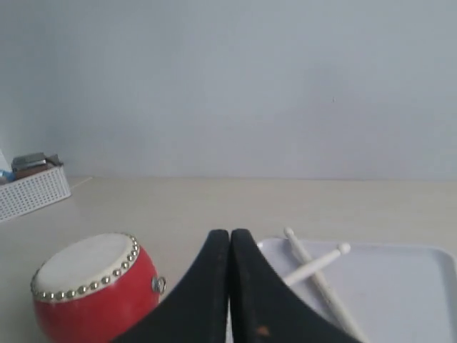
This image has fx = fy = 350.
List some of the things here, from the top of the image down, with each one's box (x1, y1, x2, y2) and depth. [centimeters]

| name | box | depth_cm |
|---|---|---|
| white plastic basket | [0, 166, 71, 222] | 91.5 |
| white drumstick | [284, 228, 370, 343] | 36.1 |
| red drum | [31, 233, 166, 343] | 36.7 |
| gray tray | [258, 239, 457, 343] | 39.6 |
| white drumstick | [283, 243, 351, 287] | 43.2 |

